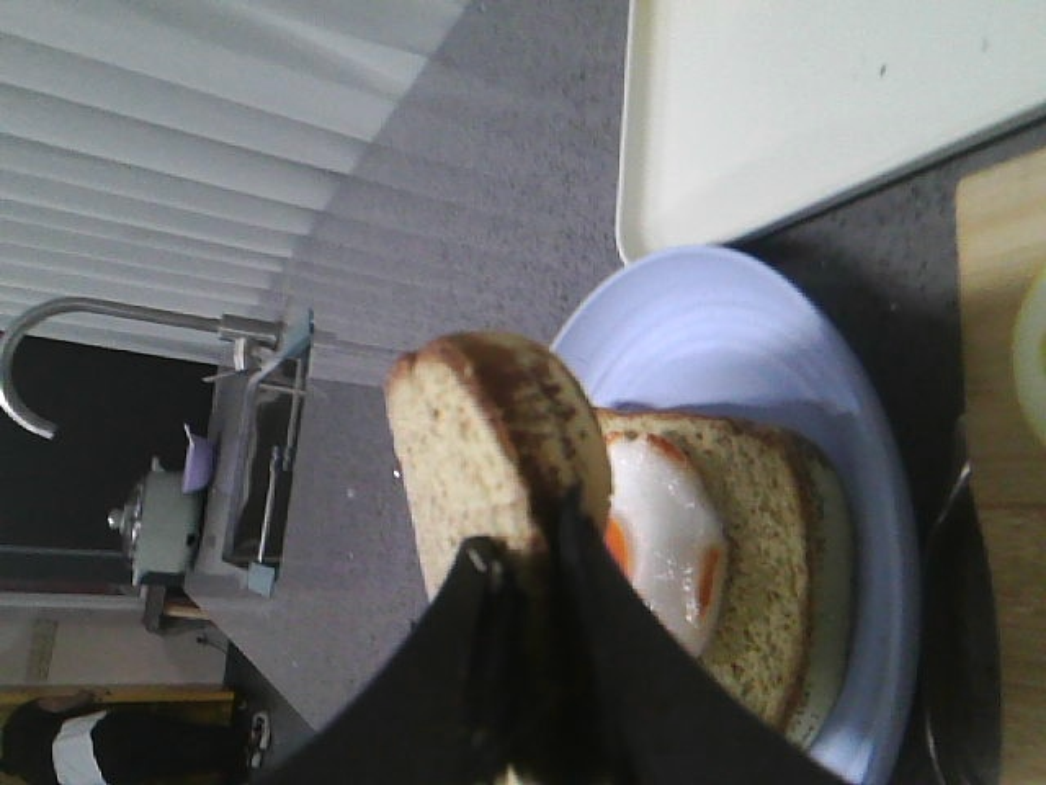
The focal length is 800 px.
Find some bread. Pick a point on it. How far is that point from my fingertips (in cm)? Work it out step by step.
Where the fingertips would meet: pixel (538, 594), depth ≈ 11.7 cm
Bread: pixel (775, 653), depth ≈ 22.6 cm
Forward = object depth - fingertip depth = 22.6 - 11.7 = 10.9 cm
Right of the fingertips ≈ 6.9 cm
Down from the fingertips ≈ 4.6 cm
Straight-line distance = √(forward² + right² + down²) = √(10.9² + 6.9² + 4.6²) = 13.7 cm
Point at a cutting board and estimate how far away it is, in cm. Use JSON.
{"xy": [1001, 203], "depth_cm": 19.6}
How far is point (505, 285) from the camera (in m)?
0.493
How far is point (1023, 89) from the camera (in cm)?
20.9
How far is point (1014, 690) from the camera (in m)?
0.175
